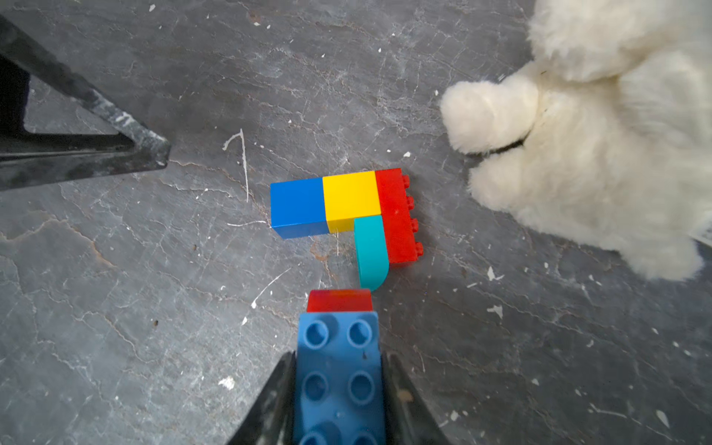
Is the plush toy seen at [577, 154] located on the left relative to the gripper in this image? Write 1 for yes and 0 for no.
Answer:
0
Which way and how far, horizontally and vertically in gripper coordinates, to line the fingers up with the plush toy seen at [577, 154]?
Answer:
right by 131 mm / up by 58 mm
